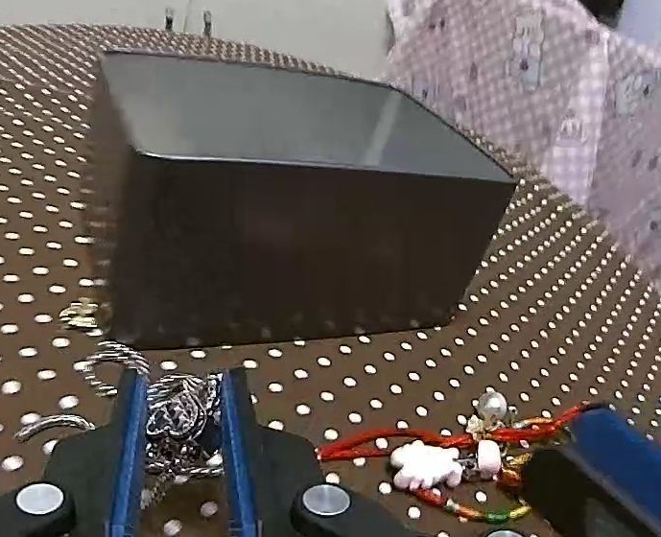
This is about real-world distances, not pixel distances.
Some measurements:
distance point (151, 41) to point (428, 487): 0.413 m.
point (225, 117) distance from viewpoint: 0.172 m.
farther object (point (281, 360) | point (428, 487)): Point (281, 360).
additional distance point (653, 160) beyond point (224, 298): 0.768 m.
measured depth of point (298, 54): 1.066 m.
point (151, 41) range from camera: 0.444 m.
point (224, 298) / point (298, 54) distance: 0.980 m.
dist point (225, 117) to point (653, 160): 1.002 m.
